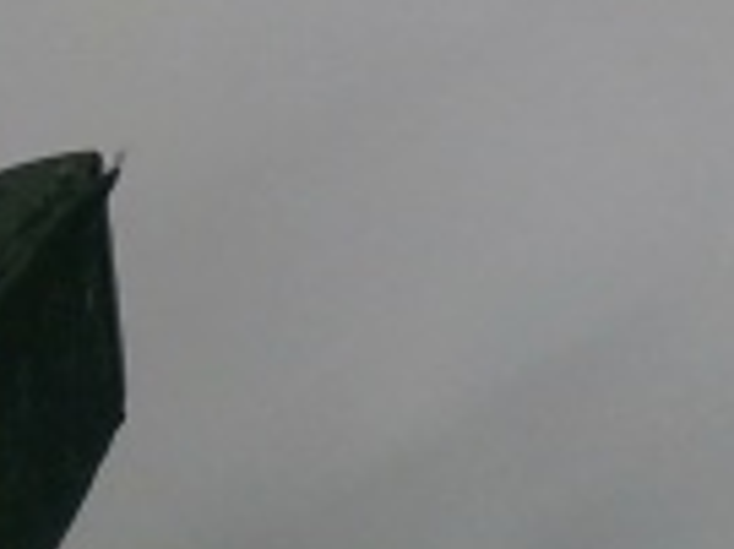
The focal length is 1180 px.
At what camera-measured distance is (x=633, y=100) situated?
227 mm

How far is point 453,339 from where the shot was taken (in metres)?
0.20

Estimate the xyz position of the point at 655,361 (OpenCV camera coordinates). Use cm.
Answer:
(4.8, 1.4, 19.4)

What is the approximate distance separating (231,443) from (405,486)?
2.8cm

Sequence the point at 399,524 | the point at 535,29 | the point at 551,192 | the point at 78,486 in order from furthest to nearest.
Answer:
the point at 535,29 > the point at 551,192 > the point at 399,524 > the point at 78,486

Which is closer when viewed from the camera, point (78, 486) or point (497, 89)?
point (78, 486)

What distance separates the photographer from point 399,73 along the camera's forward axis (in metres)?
0.23

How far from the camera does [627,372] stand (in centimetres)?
19.2

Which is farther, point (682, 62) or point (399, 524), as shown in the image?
point (682, 62)

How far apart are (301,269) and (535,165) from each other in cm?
4.8

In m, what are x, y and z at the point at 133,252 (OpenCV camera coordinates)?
(-0.040, -0.004, 0.207)

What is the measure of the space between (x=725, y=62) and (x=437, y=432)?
10.3 cm

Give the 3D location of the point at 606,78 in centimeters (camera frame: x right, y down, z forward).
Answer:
(4.8, -3.9, 23.1)

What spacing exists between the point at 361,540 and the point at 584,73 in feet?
0.34

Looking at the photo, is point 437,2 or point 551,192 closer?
point 551,192

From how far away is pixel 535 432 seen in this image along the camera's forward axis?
7.35 inches

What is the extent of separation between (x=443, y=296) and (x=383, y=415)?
0.03 m

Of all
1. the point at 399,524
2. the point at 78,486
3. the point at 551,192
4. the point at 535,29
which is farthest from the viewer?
the point at 535,29

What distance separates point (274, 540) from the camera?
17.7 cm

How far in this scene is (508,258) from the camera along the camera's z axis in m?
0.21

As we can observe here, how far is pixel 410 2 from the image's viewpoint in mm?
243

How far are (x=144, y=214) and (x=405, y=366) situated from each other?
55mm

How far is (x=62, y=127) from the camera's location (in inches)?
8.80
